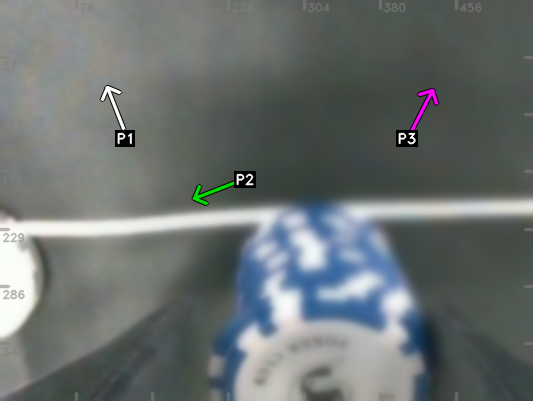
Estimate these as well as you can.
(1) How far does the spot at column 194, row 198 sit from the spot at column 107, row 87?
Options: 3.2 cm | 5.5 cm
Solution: 3.2 cm
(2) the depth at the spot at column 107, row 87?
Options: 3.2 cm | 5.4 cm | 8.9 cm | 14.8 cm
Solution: 14.8 cm
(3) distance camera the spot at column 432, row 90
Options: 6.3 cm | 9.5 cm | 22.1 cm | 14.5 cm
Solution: 14.5 cm
